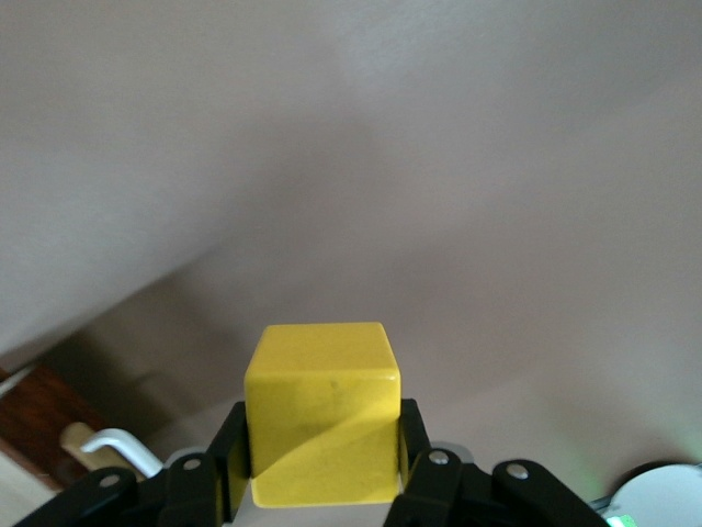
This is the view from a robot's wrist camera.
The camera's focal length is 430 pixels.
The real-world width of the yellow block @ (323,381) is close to 4.9 centimeters.
